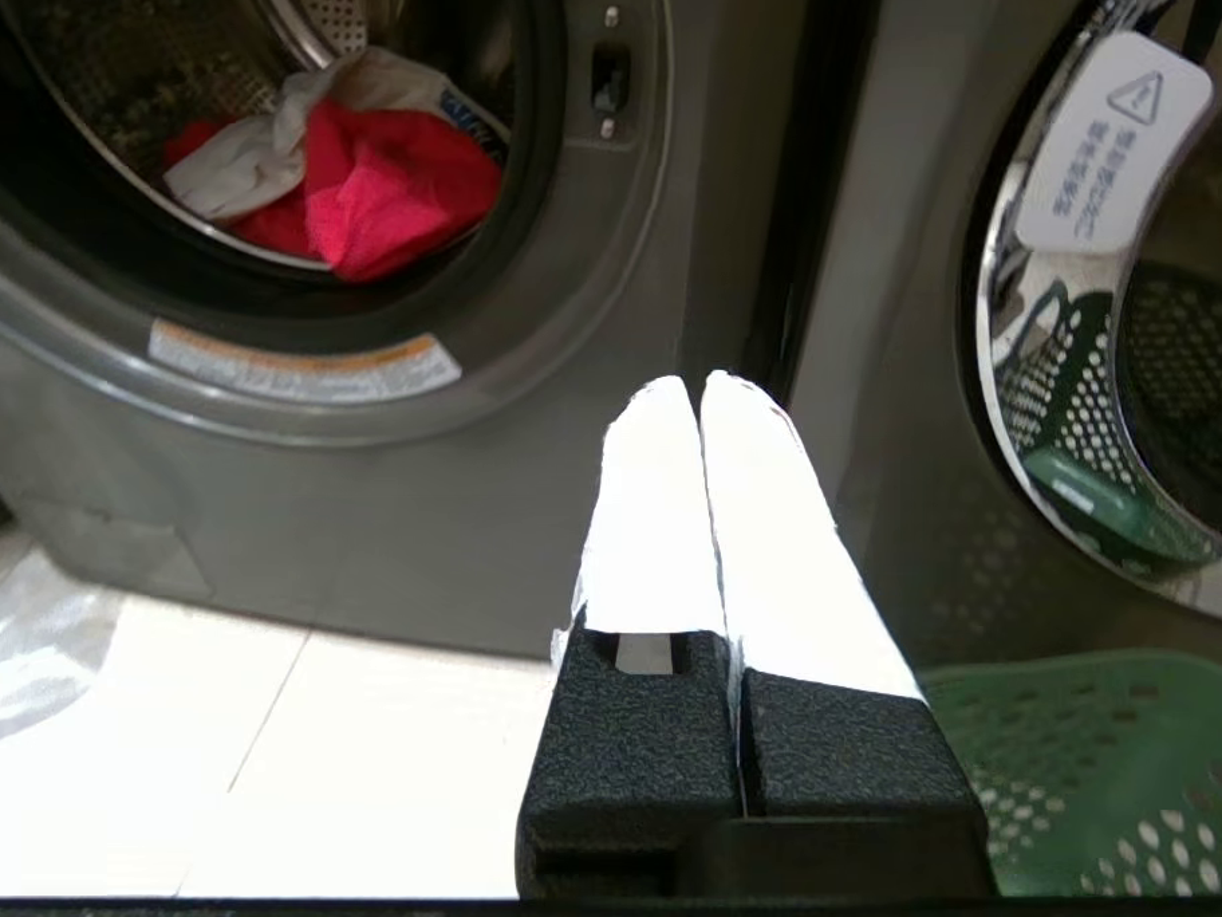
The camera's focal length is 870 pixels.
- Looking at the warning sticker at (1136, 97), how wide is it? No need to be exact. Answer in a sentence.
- In reality, the warning sticker at (1136, 97) is 5 cm wide.
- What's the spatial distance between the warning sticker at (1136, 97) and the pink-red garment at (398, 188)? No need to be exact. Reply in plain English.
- Straight-line distance, the warning sticker at (1136, 97) to the pink-red garment at (398, 188): 46 cm.
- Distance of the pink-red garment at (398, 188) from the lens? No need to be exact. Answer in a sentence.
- The camera sees the pink-red garment at (398, 188) at a depth of 62 cm.
